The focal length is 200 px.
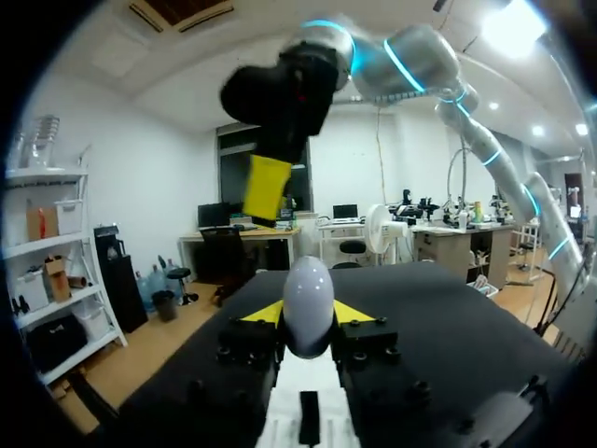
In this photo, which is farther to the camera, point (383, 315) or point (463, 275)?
point (463, 275)

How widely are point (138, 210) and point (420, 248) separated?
3001 mm

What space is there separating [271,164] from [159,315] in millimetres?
2288

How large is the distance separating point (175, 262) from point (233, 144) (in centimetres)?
220.2

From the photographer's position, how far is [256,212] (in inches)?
5.41

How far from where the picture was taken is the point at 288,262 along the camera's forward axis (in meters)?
2.317

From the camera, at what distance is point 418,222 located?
1674 millimetres

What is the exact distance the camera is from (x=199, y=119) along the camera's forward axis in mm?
2351

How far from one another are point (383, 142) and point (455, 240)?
6.553ft

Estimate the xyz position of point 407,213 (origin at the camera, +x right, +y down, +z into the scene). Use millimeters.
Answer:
(910, -136, 1625)

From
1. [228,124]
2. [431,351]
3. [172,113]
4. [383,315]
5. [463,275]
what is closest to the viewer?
[431,351]

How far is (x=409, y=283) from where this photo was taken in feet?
1.636

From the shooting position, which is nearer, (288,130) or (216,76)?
(288,130)

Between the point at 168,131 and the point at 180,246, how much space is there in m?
1.701

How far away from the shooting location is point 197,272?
8.702 feet

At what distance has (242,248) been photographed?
1838mm

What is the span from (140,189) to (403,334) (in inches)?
104.09

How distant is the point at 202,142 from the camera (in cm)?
286.7

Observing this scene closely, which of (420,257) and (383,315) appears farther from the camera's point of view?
(420,257)

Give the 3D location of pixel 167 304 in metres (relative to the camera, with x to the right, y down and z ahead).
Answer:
(-1.352, 0.740, 1.439)

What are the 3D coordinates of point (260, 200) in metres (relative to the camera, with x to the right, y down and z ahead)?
(-0.033, -0.020, 0.135)

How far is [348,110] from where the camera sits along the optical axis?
2.671 meters

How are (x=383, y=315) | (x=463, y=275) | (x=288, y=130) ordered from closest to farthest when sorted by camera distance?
1. (x=288, y=130)
2. (x=383, y=315)
3. (x=463, y=275)
